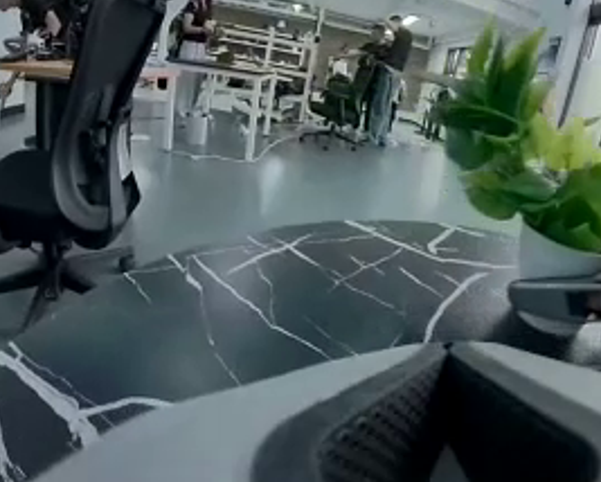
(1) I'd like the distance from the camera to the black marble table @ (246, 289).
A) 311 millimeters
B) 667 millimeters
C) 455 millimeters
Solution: A
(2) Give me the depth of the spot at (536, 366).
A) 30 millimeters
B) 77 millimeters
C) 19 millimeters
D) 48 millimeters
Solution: B
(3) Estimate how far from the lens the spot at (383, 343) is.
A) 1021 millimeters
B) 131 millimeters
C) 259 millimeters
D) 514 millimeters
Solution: C
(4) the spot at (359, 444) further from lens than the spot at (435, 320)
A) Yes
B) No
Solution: B
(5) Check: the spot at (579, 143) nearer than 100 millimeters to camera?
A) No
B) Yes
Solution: A
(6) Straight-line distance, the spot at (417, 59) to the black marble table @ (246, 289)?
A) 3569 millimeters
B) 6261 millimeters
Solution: B
